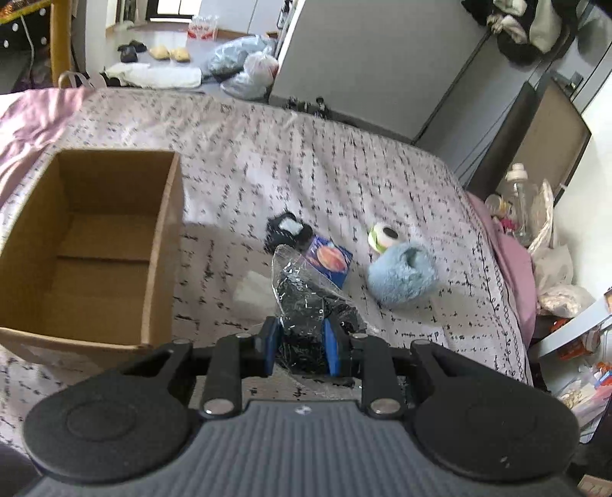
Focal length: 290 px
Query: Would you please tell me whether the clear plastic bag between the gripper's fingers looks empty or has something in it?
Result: It has something in it
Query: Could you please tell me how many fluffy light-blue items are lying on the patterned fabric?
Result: Just one
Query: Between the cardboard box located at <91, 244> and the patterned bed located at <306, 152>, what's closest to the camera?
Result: the cardboard box
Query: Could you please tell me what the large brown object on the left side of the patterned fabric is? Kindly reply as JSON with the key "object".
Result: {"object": "cardboard box"}
